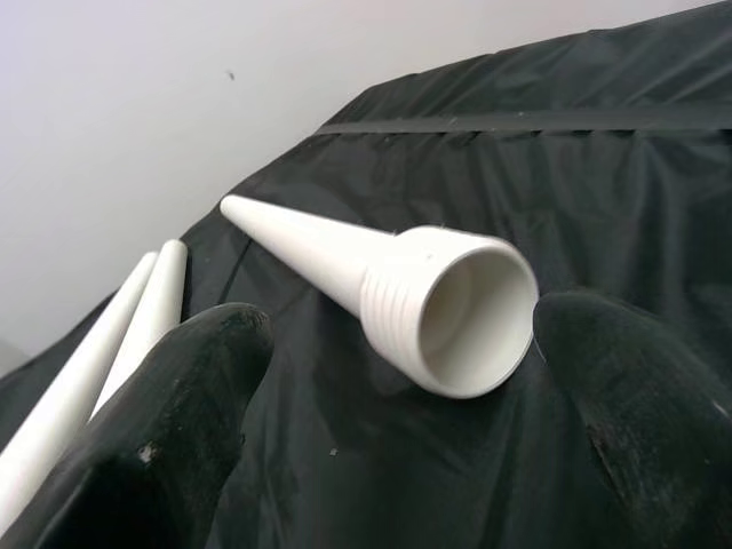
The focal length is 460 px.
- The spot at <296, 253> — depth, in mm?
- Approximately 188 mm.
- the spot at <652, 380> vs the spot at <506, 499>, which is further away
- I'd go with the spot at <506, 499>.
- how far away is the spot at <660, 326> from the camera in this shot
Use mm.
- Estimated at 75 mm.
- Estimate how far from the lens the spot at <386, 286> is. Use mm.
- Around 136 mm.
- Any idea how far the spot at <296, 253> is from the spot at <660, 326>, in mm?
- Close to 137 mm.
- What distance separates the spot at <328, 233> from the camera, in mm?
- Roughly 180 mm from the viewpoint.
- Depth of the spot at <697, 499> from the viewer, in mm?
- About 62 mm.
